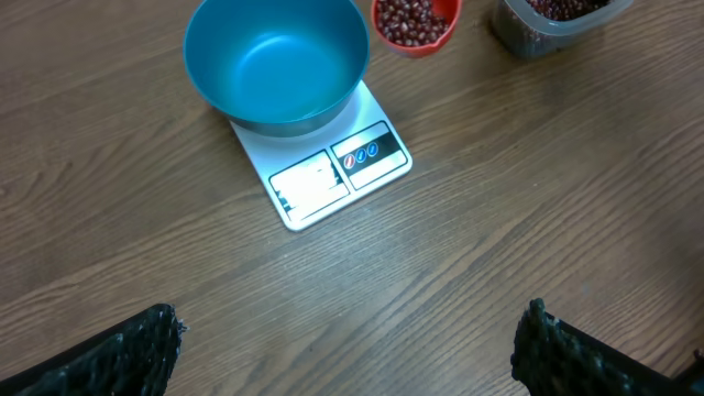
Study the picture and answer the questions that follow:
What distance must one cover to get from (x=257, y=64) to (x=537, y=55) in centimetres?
34.1

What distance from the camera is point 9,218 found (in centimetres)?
36.3

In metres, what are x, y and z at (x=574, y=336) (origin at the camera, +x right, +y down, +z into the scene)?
(0.048, 0.030, 0.076)

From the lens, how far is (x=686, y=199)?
0.405m

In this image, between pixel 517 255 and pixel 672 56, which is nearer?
pixel 517 255

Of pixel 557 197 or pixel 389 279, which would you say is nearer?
pixel 389 279

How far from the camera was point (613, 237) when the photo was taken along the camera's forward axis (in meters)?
0.387

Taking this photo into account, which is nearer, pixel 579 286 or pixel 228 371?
pixel 228 371

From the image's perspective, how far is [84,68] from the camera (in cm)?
42.1

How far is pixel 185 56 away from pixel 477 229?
0.329m

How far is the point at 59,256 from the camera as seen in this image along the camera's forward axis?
1.159 ft

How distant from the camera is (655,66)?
46.0cm

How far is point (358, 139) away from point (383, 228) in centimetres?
9.9

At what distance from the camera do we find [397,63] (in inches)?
17.46

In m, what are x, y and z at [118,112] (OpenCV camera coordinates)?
(-0.269, -0.099, 0.405)

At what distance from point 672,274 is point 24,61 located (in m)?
0.773

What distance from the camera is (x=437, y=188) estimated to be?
1.294 ft
